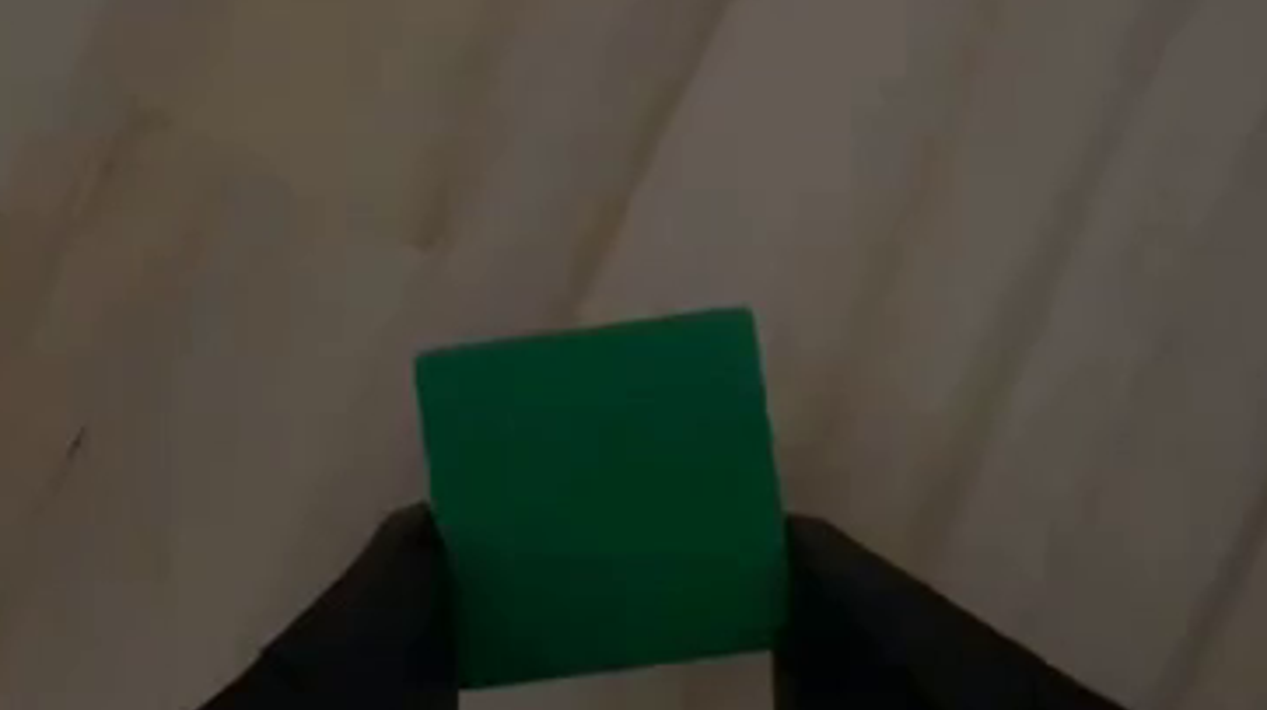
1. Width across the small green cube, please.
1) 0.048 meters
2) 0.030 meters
2)
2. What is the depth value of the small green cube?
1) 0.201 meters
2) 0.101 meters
2)
